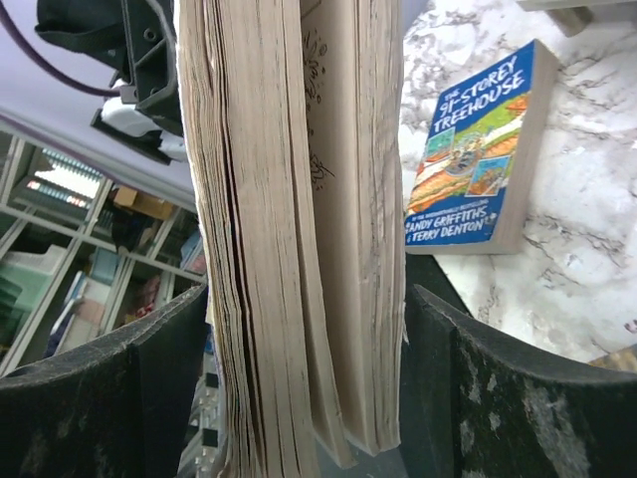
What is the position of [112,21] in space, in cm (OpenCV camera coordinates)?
(-14.4, -15.2, 26.6)

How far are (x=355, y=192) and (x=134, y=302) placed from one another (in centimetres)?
296.3

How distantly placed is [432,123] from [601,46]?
6.63 inches

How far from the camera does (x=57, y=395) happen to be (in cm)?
6.3

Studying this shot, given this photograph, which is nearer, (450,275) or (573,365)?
(573,365)

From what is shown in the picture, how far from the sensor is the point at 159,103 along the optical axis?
0.198m

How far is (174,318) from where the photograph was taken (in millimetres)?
111

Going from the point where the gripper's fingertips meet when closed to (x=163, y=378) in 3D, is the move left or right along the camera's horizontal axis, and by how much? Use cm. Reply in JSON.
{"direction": "left", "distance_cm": 3.6}

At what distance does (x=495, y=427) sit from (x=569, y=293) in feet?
0.840

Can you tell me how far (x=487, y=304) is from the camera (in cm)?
33.3

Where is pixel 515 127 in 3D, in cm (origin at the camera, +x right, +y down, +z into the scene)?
(17.0, -10.0, 34.0)

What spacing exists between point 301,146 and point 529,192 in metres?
0.297

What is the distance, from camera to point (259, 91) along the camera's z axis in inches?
3.84

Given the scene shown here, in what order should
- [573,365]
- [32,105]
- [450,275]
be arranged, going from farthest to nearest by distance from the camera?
1. [32,105]
2. [450,275]
3. [573,365]

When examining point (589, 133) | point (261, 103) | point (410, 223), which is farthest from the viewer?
point (410, 223)

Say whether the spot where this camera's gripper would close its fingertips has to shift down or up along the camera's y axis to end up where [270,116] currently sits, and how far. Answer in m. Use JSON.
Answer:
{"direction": "up", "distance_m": 0.052}

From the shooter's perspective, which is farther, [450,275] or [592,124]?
[450,275]

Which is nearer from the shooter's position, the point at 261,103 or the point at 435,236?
the point at 261,103

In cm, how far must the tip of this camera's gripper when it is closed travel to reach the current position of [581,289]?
22.6

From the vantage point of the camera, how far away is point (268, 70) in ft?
0.319

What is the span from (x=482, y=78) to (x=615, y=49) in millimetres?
114

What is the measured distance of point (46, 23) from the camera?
26.6cm

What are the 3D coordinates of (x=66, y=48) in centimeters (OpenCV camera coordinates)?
(-18.7, -14.2, 28.2)

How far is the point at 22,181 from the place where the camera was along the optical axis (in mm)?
2277

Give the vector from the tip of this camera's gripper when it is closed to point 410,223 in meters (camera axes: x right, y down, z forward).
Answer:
(0.101, -0.039, 0.270)

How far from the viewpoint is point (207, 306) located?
5.50 inches

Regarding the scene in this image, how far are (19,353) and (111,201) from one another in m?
0.894
